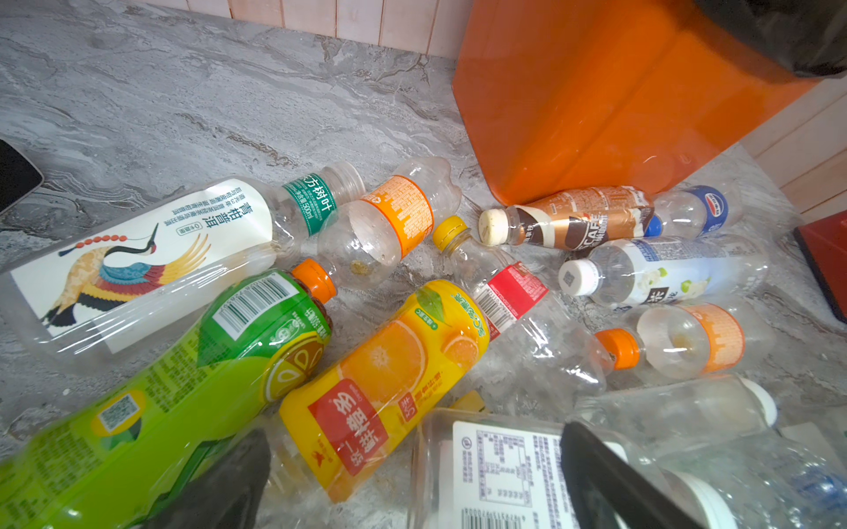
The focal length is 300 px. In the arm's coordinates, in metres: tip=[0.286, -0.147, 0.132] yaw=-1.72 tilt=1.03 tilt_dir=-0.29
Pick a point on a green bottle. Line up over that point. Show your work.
Green bottle: pixel (110, 463)
Where the gripper would land: (382, 454)
Gap right in the picture ≈ -0.112 m
Gap up in the picture ≈ -0.004 m
Picture right, in the arm's axes = (cos(yaw), sin(yaw)) = (cos(-1.72), sin(-1.72)) = (-0.149, -0.989)
Picture up, in the arm's axes = (-sin(yaw), cos(yaw)) = (0.989, -0.149)
Move = gap right · picture right + gap up · picture up = -0.112 · (-0.149, -0.989) + (-0.004) · (0.989, -0.149) = (0.013, 0.111) m
Goal = tip + move = (0.286, -0.147) + (0.013, 0.111) = (0.299, -0.036) m
Length of the move = √(0.013² + 0.111²) = 0.112 m
Already lined up (within 0.02 m)? 0.112 ≥ 0.02, so no
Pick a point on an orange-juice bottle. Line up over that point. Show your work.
Orange-juice bottle: pixel (348, 417)
Where the gripper would land: (382, 454)
Gap right in the picture ≈ -0.019 m
Gap up in the picture ≈ 0.014 m
Picture right, in the arm's axes = (cos(yaw), sin(yaw)) = (cos(-1.72), sin(-1.72)) = (-0.149, -0.989)
Picture up, in the arm's axes = (-sin(yaw), cos(yaw)) = (0.989, -0.149)
Move = gap right · picture right + gap up · picture up = -0.019 · (-0.149, -0.989) + 0.014 · (0.989, -0.149) = (0.017, 0.017) m
Goal = tip + move = (0.286, -0.147) + (0.017, 0.017) = (0.303, -0.130) m
Length of the move = √(0.017² + 0.017²) = 0.024 m
Already lined up (within 0.02 m)? 0.024 ≥ 0.02, so no
